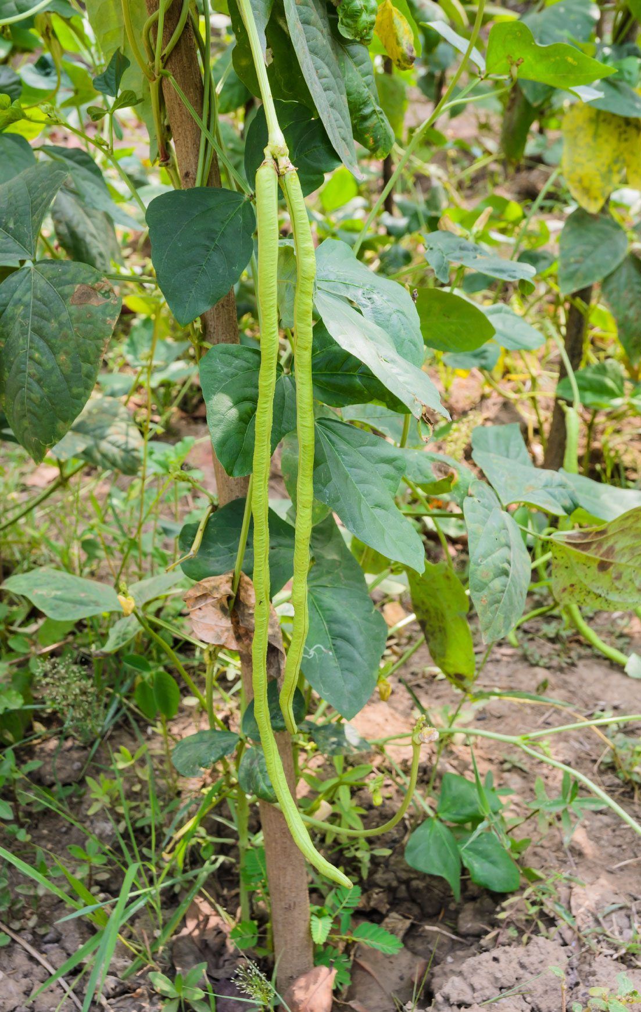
how far away is the long bean pod near (262,506) from the camera in this shot
=> 65.2 centimeters.
how far away is the brown dried leaf near (233,621) from the camera in this shot
=> 79.2 centimeters.
how far away is the green leaf near (341,626) from the camera in this shot
=> 81.6 centimeters.
how far away is point (372,492) from the camera in this shot
=> 75.3 centimeters.
how far away is point (345,499) from the camera in this shot
=> 74.6 centimeters.
how far away is point (448,323) from the camera in this shot
=> 93.1 centimeters.
What's the distance between the brown dried leaf near (233,621) and the green leaf near (341,626)?
=> 7.7 centimeters.
Not the pixel distance, the real one: how far is point (372,492) from the long bean pod near (262,506)?
=> 12.2 centimeters.
